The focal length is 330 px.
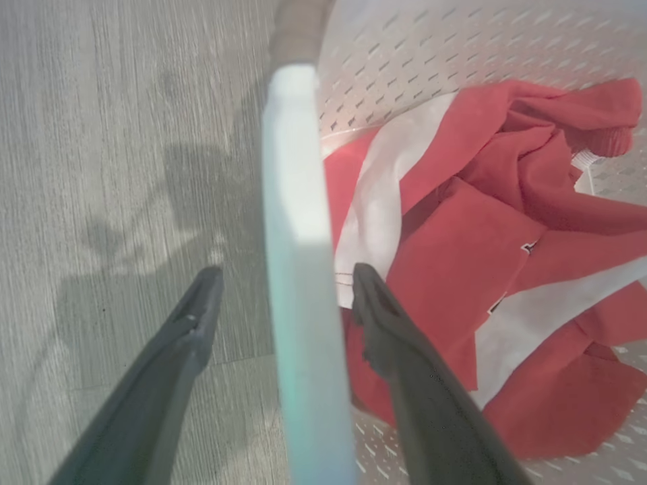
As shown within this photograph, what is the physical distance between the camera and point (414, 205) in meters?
0.183

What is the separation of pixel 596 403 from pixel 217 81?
30.1 cm

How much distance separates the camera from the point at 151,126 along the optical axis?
195 millimetres

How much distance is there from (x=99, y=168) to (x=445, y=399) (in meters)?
0.214

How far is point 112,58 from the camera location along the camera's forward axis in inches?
7.39

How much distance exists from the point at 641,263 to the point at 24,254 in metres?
0.312

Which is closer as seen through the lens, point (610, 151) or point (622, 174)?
point (610, 151)

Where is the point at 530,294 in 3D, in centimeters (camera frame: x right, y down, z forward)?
(10.5, 2.6, 17.6)

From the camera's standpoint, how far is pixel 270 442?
0.716 feet

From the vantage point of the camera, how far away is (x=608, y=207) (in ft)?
0.546

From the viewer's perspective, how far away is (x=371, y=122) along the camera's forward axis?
19.5 cm

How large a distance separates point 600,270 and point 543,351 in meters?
0.059

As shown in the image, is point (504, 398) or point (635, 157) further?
point (635, 157)

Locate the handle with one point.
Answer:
(292, 203)

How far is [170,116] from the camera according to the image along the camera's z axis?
7.78 inches

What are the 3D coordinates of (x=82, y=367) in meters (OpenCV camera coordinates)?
(-0.143, 0.075, 0.185)

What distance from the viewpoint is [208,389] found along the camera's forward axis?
20.5 cm

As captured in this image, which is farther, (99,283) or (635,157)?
(635,157)
